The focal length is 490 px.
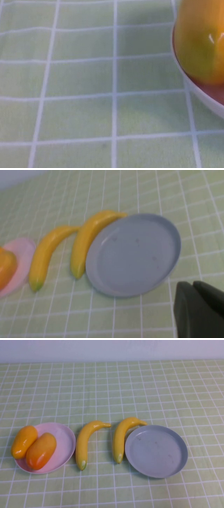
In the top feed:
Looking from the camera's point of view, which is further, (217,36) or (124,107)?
(124,107)

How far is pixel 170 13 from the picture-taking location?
39.6cm

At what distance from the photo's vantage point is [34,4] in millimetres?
424

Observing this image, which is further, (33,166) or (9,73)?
(9,73)

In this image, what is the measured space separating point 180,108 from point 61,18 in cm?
14.4

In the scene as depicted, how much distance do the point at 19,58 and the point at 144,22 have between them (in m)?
0.100

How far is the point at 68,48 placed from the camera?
1.219 feet

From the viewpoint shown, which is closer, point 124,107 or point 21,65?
point 124,107

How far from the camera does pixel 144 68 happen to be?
346mm

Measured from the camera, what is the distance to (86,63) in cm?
35.6

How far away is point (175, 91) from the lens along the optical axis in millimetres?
323

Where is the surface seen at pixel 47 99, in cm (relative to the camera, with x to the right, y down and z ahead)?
(-4.3, 1.1, 32.9)

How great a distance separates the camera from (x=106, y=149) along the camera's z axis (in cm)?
29.0

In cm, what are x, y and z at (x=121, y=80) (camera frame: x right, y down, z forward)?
(0.7, -0.3, 33.7)

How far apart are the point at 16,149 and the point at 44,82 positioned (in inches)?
2.48

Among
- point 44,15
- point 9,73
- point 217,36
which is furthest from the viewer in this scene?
point 44,15

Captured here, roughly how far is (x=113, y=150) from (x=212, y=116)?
0.066 m

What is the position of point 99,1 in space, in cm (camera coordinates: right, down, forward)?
(-1.1, -7.0, 42.0)

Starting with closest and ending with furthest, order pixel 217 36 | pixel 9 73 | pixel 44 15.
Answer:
1. pixel 217 36
2. pixel 9 73
3. pixel 44 15

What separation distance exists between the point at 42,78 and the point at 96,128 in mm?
65

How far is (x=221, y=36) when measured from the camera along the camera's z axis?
27.4cm

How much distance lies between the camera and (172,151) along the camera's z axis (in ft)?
0.931

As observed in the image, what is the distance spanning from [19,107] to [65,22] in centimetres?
10.1
